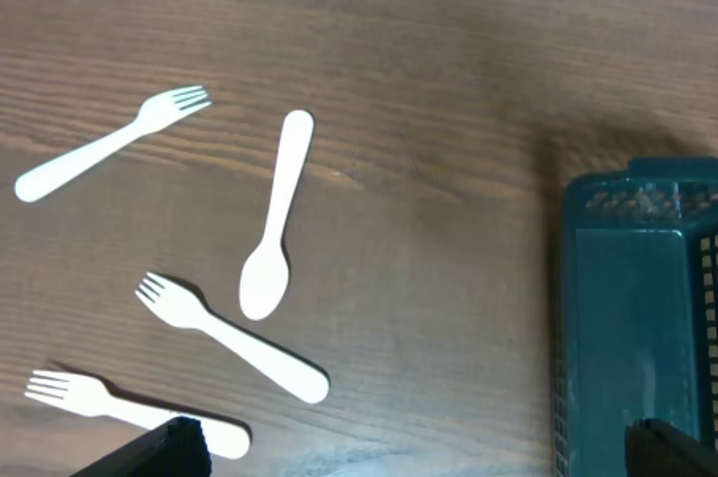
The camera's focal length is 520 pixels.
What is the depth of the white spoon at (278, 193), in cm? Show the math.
Real size ≈ 16.0 cm
Opposite edges: (258, 319), (292, 112)
Apparent size = √((292 - 258)² + (319 - 112)²) = 210 px
Depth = focal length × real size / apparent size = 520 × 16.0 / 210 = 39.6 cm
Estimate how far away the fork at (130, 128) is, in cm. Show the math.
Real size ≈ 16.3 cm
Opposite edges: (16, 191), (203, 88)
Apparent size = √((203 - 16)² + (191 - 88)²) = 213 px
Depth = focal length × real size / apparent size = 520 × 16.3 / 213 = 39.8 cm
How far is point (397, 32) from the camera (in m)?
0.407
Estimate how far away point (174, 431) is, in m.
0.091
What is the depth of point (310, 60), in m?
0.404
